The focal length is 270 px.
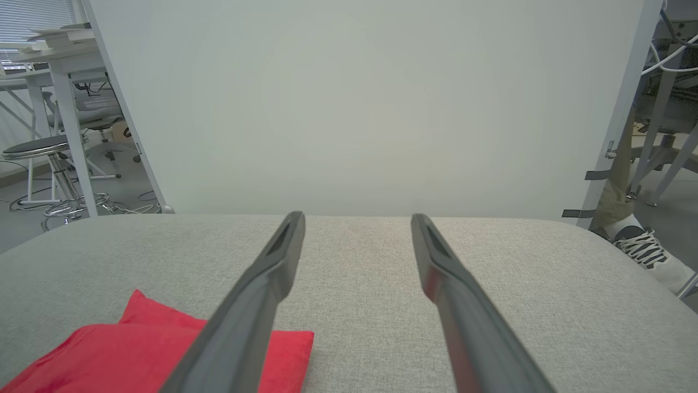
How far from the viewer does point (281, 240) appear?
0.302 ft

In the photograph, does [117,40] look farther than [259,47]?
Yes

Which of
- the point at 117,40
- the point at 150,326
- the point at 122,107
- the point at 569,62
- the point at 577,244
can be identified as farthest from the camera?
the point at 122,107

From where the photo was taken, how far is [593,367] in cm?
21.8

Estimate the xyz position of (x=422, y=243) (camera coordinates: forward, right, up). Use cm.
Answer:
(9.3, 2.6, -1.7)

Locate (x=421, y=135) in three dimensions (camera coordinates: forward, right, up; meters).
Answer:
(0.597, 0.163, 0.133)

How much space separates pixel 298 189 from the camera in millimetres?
738

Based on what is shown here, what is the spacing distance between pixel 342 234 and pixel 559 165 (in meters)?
0.489

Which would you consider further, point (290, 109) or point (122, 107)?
point (122, 107)

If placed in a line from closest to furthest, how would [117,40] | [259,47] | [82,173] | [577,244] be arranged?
[577,244], [259,47], [117,40], [82,173]

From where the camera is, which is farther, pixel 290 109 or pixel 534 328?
pixel 290 109

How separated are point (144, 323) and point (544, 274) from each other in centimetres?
44.8

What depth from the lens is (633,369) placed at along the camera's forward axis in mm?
213

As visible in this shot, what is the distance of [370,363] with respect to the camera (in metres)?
0.233

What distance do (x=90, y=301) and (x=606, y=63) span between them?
2.902 ft

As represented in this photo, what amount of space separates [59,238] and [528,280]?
31.13 inches

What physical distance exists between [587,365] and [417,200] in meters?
0.469

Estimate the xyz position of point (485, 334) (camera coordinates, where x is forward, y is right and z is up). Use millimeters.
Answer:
(61, 32, -32)

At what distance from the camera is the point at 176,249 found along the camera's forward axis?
41.5 centimetres

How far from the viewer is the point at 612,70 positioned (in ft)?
1.523

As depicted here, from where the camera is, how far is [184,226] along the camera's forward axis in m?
0.489

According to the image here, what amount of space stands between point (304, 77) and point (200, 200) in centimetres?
52.3

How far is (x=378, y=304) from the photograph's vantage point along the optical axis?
29.1 centimetres
